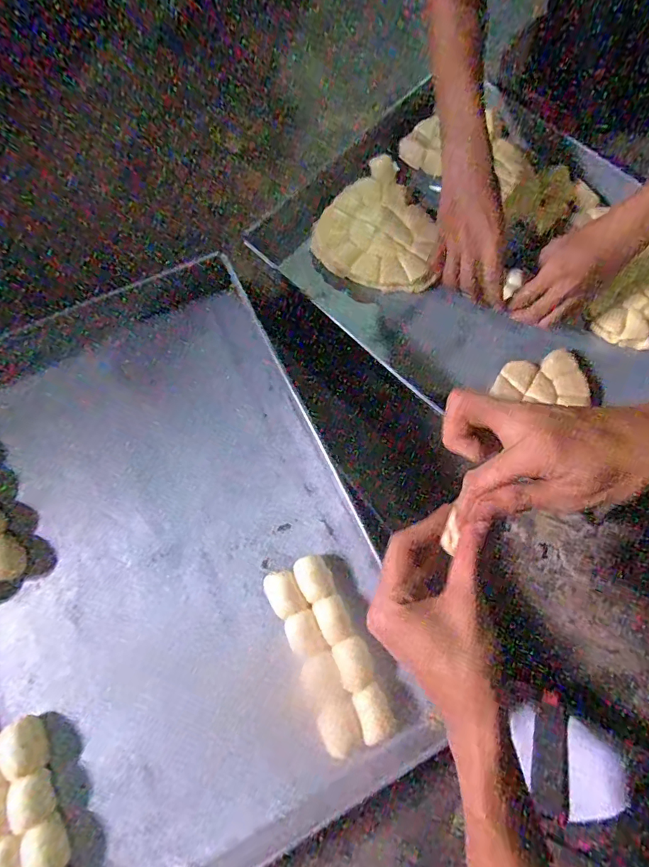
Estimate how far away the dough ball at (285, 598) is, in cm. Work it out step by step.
Edges: (272, 572), (294, 614)
True size: about 4.4 cm
Size in the image = sqrt((294 - 272)^2 + (614 - 572)^2) = 47 px
Focal length: about 470 px
Distance = focal length * true size / size in the image = 470 * 4.4 / 47 = 44.0 cm
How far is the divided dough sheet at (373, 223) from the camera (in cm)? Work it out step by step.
Edges: (385, 154), (385, 293)
True size: about 18.0 cm
Size in the image = 293 - 154 = 139 px
Distance = focal length * true size / size in the image = 470 * 18.0 / 139 = 60.9 cm
